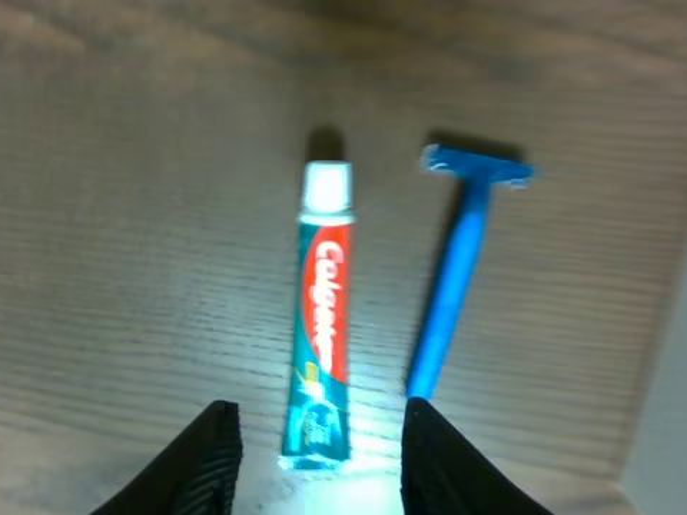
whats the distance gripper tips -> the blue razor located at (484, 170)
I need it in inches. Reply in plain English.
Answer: approx 5.2 inches
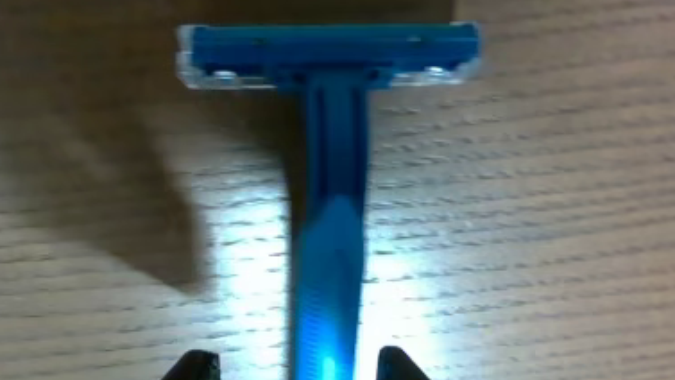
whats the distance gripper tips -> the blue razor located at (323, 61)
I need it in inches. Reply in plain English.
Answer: approx 2.0 inches
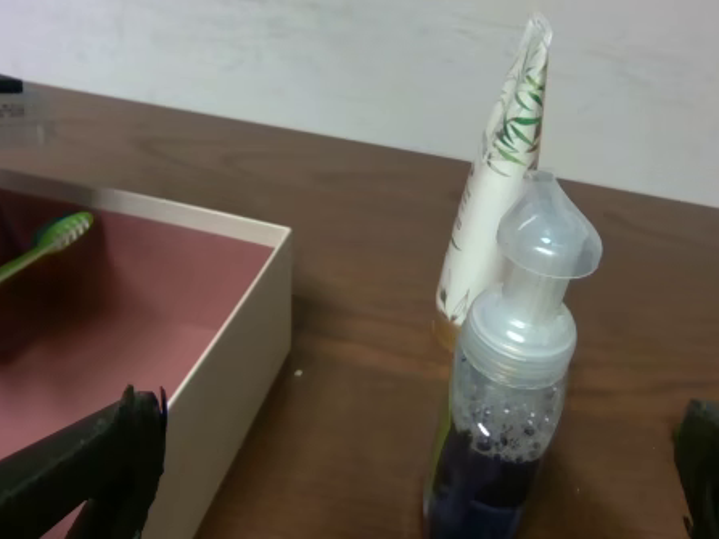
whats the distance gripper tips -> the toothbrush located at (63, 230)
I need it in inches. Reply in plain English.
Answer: approx 11.0 inches
